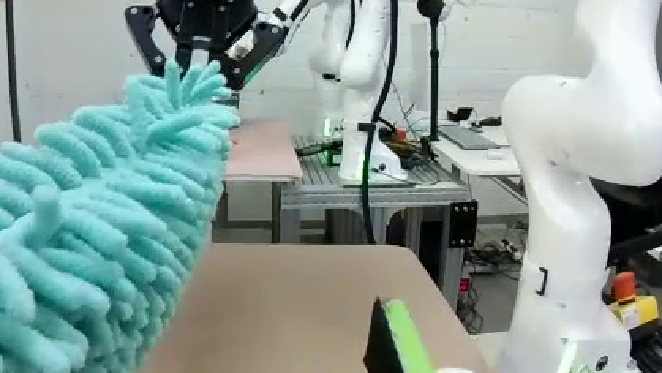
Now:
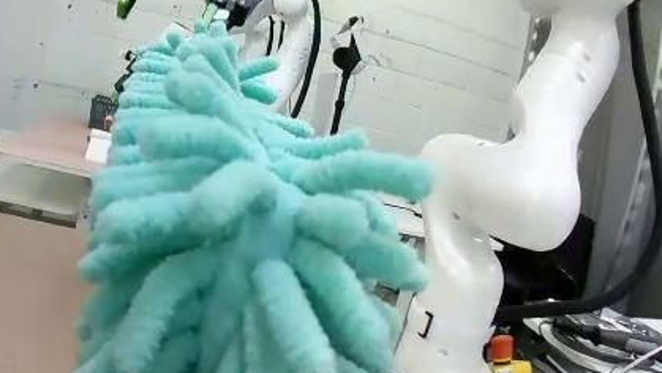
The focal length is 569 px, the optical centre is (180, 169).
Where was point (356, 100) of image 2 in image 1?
[450, 45]
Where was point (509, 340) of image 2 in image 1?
[630, 276]
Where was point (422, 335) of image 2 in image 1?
[540, 293]
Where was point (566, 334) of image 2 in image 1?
out of view
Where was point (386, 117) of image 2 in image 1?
[485, 55]
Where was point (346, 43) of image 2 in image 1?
out of view
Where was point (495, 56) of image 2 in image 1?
out of view
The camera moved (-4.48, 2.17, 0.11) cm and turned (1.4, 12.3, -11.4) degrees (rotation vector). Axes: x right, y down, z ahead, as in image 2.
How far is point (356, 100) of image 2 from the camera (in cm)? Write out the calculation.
In image 1: (450, 45)
Lens distortion: too large to triangulate
Depth ≈ 328.2 cm
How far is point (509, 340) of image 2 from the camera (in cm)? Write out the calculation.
In image 1: (630, 276)
Lens distortion: too large to triangulate
Depth ≈ 75.8 cm
